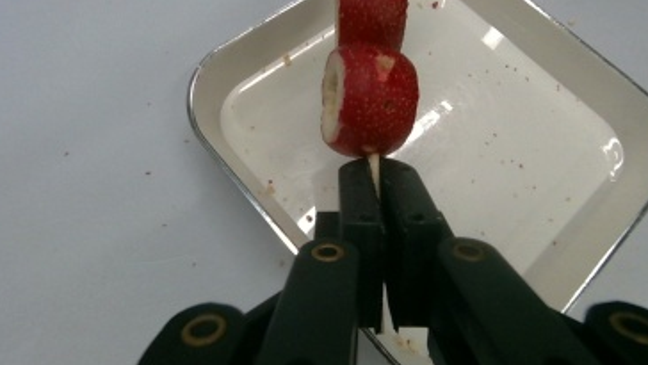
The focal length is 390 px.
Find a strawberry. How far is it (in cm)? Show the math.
Location: (371, 88)
Opposite edges: (367, 156), (372, 44)
Size in pixels = √((372 − 367)² + (156 − 44)²) = 112 px
Actual size ≈ 2.7 cm
Depth = focal length × actual size ÷ size in pixels = 390 × 2.7 ÷ 112 = 9.4 cm
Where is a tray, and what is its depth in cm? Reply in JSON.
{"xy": [538, 148], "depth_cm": 16.1}
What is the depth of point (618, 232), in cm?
13.4
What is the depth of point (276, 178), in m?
0.146
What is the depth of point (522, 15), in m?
0.174
